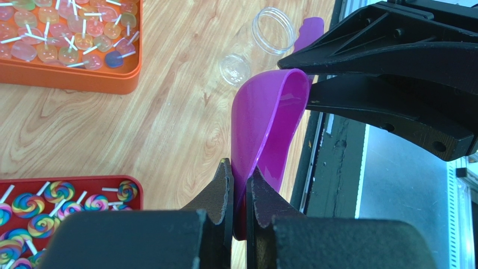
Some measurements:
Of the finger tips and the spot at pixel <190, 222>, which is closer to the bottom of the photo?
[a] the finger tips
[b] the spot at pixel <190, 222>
[b] the spot at pixel <190, 222>
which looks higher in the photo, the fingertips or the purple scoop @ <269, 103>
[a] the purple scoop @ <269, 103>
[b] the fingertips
[a] the purple scoop @ <269, 103>
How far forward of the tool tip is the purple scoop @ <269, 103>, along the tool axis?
1.1 cm
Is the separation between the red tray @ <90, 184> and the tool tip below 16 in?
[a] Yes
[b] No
[a] Yes
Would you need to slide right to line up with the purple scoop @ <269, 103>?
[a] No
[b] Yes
[b] Yes
